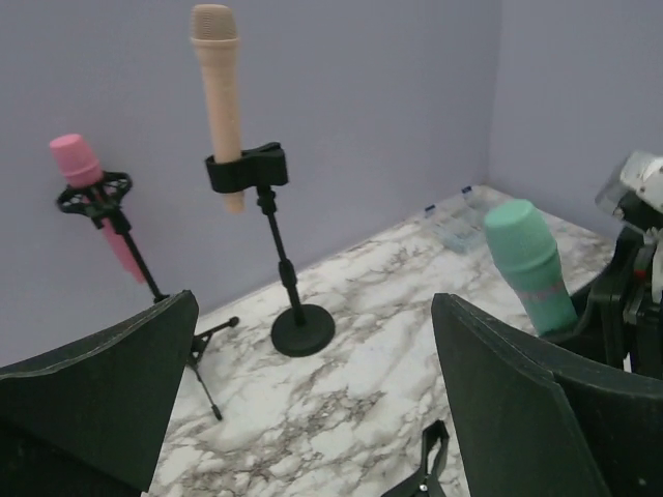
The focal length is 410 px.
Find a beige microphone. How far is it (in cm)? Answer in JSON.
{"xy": [214, 38], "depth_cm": 40.8}
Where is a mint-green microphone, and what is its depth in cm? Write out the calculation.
Location: (521, 242)
Endpoints: (506, 279), (558, 254)
Apparent span = √((558 - 506)² + (279 - 254)²) = 58 px
Actual span ≈ 3.9 cm
Depth = focal length × actual span / apparent span = 410 × 3.9 / 58 = 27.6 cm
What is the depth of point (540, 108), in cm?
83.8
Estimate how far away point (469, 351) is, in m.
0.11
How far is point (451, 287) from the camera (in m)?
0.73
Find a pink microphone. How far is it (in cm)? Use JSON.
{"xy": [77, 161], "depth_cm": 49.1}
